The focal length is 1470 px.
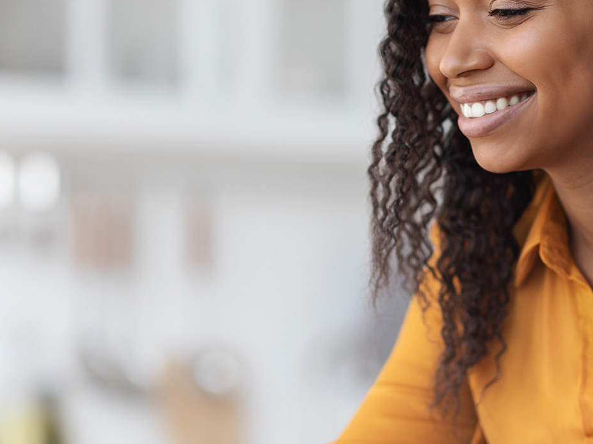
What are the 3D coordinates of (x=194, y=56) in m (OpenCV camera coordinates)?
(-0.21, -0.34, 2.98)

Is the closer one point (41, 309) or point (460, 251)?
point (460, 251)

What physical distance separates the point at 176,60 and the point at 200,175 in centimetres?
43

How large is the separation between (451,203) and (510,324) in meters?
0.17

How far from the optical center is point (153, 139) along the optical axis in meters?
2.96

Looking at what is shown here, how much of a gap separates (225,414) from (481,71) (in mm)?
1961

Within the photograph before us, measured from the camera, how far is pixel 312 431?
11.3 ft

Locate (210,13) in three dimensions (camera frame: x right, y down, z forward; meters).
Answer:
(-0.17, -0.42, 2.98)

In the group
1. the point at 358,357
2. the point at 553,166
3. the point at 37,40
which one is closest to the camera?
the point at 553,166

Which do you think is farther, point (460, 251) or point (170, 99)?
point (170, 99)

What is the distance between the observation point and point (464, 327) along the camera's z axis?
1.57 meters

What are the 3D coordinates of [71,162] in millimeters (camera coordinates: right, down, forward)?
(-495, -131, 3261)

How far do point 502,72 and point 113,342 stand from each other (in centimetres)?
199

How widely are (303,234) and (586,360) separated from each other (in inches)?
79.7

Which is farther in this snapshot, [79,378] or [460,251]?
[79,378]

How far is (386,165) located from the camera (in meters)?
1.70

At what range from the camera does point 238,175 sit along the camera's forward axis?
3.41 metres

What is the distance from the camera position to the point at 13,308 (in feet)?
10.6

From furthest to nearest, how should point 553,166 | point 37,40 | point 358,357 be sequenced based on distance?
point 358,357
point 37,40
point 553,166

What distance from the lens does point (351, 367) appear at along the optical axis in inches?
136

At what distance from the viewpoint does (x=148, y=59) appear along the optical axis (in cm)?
298

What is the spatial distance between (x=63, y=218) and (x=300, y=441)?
76cm

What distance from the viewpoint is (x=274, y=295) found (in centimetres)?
345
